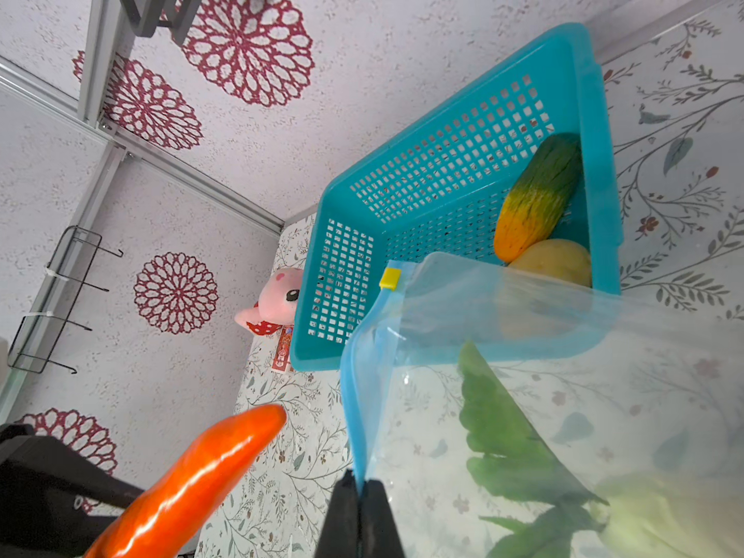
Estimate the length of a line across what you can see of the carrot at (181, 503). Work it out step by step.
Actual size ≈ 2.6 cm
Edge pixels: (157, 483), (205, 522)
Size in the image = √((205 − 157)² + (522 − 483)²) = 62 px
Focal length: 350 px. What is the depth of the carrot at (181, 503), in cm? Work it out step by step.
Depth = focal length × actual size ÷ size in the image = 350 × 2.6 ÷ 62 = 14.7 cm
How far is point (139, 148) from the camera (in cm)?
72.0
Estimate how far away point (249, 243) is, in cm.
89.2
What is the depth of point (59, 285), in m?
0.62
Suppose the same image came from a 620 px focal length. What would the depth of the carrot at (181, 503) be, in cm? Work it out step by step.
Depth = focal length × actual size ÷ size in the image = 620 × 2.6 ÷ 62 = 26.0 cm
